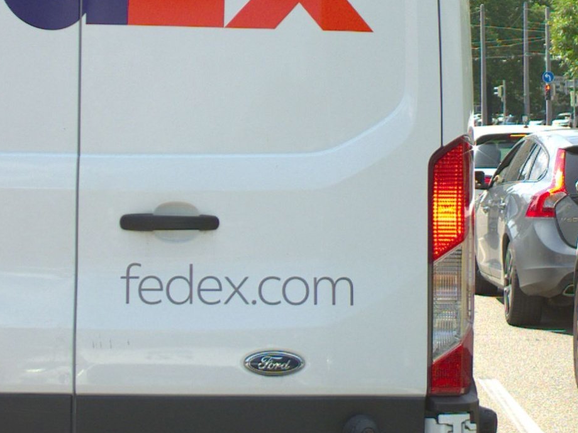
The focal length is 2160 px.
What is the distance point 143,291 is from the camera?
5137 millimetres

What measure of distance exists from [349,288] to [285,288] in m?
0.15

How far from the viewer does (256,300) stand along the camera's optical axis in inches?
203

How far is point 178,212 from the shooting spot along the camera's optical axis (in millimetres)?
5149

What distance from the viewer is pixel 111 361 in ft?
16.8

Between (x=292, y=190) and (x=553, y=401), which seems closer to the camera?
(x=292, y=190)

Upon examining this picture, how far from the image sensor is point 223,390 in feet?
16.9

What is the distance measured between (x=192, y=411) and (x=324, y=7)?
40.0 inches

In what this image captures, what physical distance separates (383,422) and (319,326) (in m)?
0.27

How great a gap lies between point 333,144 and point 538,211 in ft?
33.7

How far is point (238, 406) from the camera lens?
5.16m

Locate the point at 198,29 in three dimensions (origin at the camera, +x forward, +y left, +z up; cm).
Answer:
(516, 22, 44)

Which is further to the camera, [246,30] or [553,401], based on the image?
[553,401]

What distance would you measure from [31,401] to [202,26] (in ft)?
3.24

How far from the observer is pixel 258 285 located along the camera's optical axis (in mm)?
5140

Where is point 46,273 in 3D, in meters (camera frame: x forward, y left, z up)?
(5.17, 0.58, -0.13)

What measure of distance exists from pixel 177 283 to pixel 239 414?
34cm

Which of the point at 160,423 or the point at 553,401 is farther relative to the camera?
the point at 553,401

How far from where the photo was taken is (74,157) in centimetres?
528

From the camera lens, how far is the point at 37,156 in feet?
16.9

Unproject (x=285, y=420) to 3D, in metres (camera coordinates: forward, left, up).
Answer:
(5.11, 0.01, -0.48)
